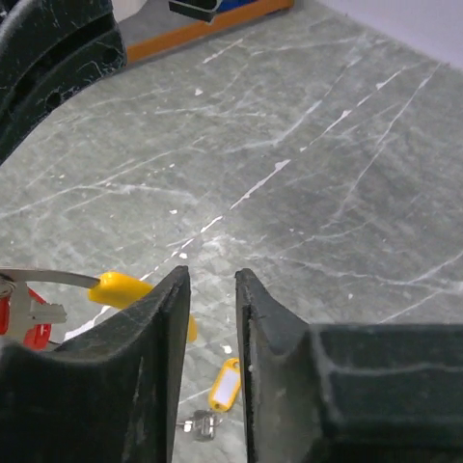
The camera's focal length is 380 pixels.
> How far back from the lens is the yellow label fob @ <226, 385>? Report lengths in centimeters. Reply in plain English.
Relative to the camera, the yellow label fob @ <226, 385> sits at a depth of 34.0 cm.
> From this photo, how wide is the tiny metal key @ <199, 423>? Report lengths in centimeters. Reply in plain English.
The physical width of the tiny metal key @ <199, 423> comes out to 2.7 cm.
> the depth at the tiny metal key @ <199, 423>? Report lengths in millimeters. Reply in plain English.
The depth of the tiny metal key @ <199, 423> is 328 mm.
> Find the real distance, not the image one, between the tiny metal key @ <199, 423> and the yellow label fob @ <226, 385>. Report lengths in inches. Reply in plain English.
A straight line from the tiny metal key @ <199, 423> to the yellow label fob @ <226, 385> would be 1.5 in long.
